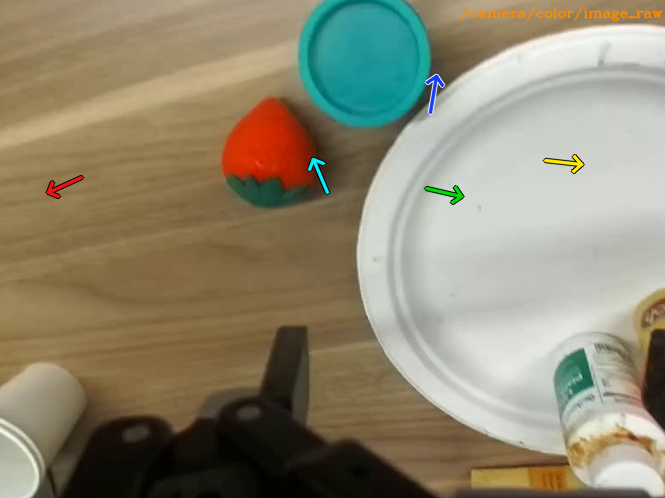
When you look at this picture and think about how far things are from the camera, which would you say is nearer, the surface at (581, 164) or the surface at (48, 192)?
surface at (581, 164)
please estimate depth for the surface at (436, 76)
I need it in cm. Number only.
28.9
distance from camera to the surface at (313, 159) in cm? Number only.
29.2
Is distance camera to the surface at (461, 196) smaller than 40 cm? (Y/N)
Y.
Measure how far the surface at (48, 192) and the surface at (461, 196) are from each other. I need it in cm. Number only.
22.5
